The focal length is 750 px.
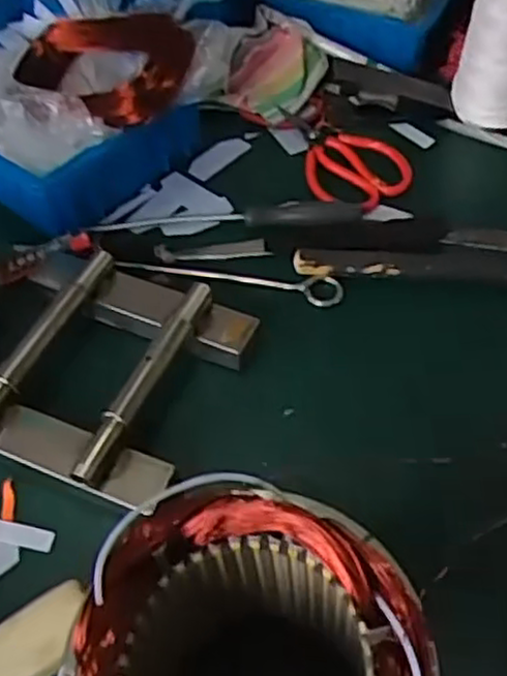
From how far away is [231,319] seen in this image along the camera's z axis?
22.70 inches

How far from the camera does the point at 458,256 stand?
2.071ft

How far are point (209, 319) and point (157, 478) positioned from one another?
13.4cm

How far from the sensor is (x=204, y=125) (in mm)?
726

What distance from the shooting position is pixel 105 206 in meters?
0.687

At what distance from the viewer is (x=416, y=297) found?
2.002 feet

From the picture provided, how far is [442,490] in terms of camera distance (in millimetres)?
536

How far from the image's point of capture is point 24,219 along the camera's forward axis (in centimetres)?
66.3

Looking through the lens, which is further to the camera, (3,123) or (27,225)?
(27,225)

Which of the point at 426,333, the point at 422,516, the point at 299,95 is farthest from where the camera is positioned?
the point at 299,95

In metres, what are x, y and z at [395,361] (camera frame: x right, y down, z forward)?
(0.113, 0.018, 0.597)

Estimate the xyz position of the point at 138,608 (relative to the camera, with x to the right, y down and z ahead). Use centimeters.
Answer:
(-5.0, 11.8, 33.6)

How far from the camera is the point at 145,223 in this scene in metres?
0.671

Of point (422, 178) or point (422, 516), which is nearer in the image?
point (422, 516)

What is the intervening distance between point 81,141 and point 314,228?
0.208 metres

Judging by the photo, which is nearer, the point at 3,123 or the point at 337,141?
the point at 3,123

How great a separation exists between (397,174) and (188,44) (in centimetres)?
22.1

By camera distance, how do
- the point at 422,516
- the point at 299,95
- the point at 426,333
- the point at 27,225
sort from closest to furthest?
the point at 422,516 < the point at 426,333 < the point at 27,225 < the point at 299,95

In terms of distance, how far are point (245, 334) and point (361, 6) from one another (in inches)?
15.77

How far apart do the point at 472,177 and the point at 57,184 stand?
376mm

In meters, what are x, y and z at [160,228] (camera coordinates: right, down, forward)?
(-0.082, -0.098, 0.665)

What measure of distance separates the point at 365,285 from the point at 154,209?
20.7cm

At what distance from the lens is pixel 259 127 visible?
73.6 centimetres
